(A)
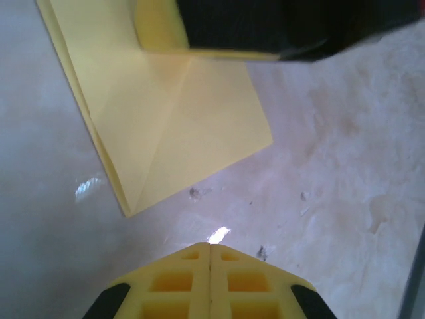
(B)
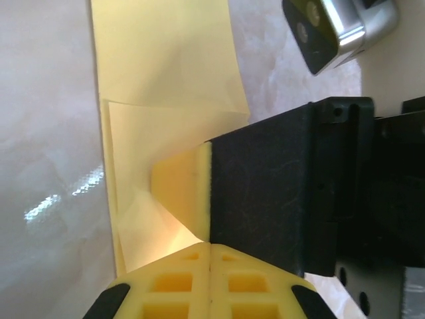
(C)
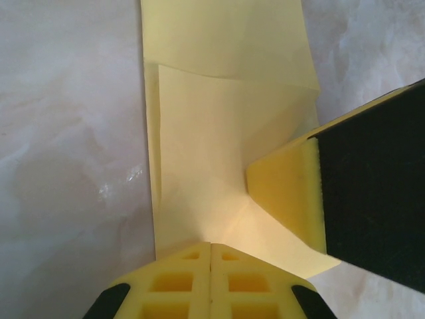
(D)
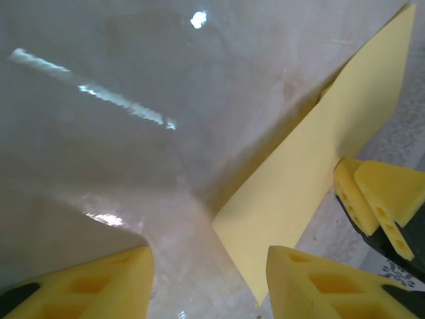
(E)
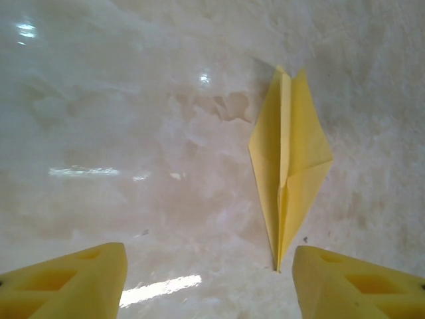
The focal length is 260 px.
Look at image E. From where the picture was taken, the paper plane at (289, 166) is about 24.9cm away.
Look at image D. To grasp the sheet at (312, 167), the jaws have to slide right.
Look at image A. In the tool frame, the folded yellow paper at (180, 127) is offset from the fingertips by 1.5cm left, 3.1cm up and 5.2cm forward.
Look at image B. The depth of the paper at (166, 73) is 13.5cm.
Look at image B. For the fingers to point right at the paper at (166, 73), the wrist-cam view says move up.
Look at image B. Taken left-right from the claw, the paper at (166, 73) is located 2.3cm left.
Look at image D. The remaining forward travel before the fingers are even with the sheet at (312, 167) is 7.3cm.
